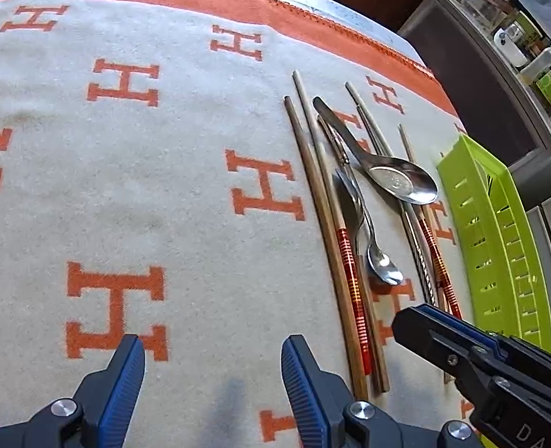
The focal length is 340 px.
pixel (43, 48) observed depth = 178 mm
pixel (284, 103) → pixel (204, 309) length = 171 mm
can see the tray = yep
